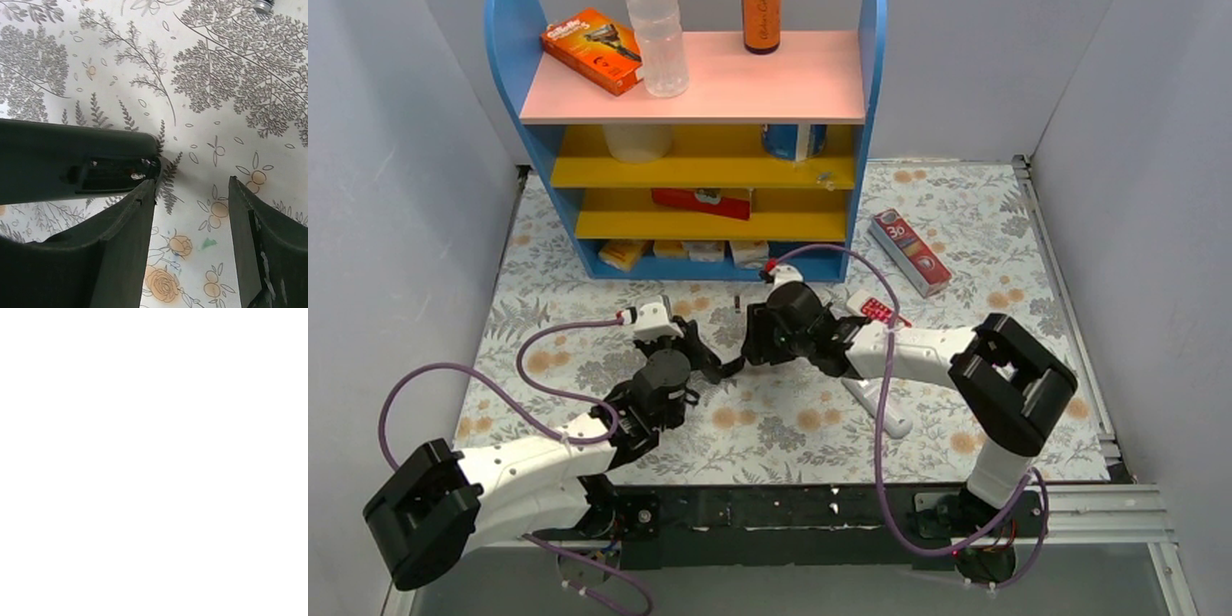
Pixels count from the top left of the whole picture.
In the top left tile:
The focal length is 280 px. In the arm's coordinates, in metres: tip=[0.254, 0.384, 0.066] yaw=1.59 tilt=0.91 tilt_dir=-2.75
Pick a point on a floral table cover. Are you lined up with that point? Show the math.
Floral table cover: pixel (265, 83)
Where the gripper would land if lowered vertically: (222, 174)
Gap right in the picture: about 0.028 m
Gap up in the picture: about 0.060 m
Picture right, in the arm's axes = (cos(yaw), sin(yaw)) = (cos(1.59), sin(1.59)) = (-0.019, 1.000)
Picture up, in the arm's axes = (-sin(yaw), cos(yaw)) = (-1.000, -0.019)
Move = gap right * picture right + gap up * picture up = 0.028 * (-0.019, 1.000) + 0.060 * (-1.000, -0.019) = (-0.061, 0.027) m
Target = tip + move = (0.254, 0.384) + (-0.061, 0.027) = (0.193, 0.411) m
Length of the move = sqrt((-0.061)^2 + 0.027^2) = 0.067 m
Lined up (within 0.02 m)? 0.067 >= 0.02, so no
